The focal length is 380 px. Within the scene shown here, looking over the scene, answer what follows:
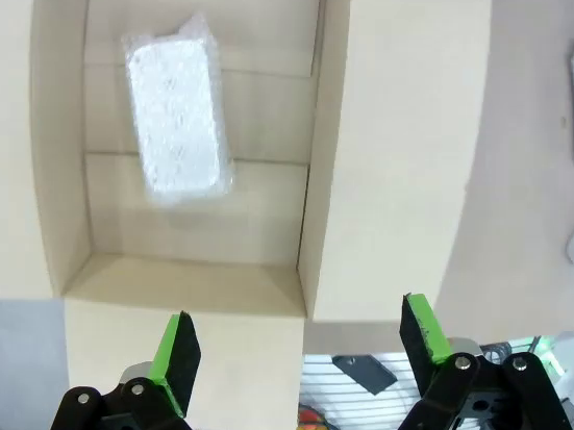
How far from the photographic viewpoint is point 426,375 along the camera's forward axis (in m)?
0.105

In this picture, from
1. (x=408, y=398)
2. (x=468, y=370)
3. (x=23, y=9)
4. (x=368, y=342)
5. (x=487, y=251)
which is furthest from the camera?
(x=408, y=398)

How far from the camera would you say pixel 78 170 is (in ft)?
1.184

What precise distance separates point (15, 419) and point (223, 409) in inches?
103.81

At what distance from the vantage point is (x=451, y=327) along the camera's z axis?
501mm

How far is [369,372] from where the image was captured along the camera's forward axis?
0.689 meters

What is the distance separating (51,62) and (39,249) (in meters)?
0.172

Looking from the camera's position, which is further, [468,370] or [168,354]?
[168,354]

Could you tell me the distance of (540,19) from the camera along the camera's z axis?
1.134ft

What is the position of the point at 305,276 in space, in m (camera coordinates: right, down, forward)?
(0.020, 0.064, 0.386)

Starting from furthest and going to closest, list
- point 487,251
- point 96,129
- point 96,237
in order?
1. point 487,251
2. point 96,237
3. point 96,129

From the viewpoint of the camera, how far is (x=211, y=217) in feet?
1.333

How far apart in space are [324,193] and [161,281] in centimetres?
19.8

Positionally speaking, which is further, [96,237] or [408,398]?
[408,398]

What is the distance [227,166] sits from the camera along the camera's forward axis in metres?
0.361

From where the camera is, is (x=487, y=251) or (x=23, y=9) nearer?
(x=23, y=9)

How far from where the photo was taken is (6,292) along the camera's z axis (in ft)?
0.983

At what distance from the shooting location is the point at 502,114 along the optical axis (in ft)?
1.275

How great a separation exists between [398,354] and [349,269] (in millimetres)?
473

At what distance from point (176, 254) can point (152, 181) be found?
0.384 ft

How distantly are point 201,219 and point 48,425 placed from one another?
2.472 meters

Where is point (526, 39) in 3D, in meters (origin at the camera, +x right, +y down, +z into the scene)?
(0.292, -0.210, 0.355)

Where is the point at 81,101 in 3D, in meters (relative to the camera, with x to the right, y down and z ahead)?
(-0.217, -0.120, 0.346)
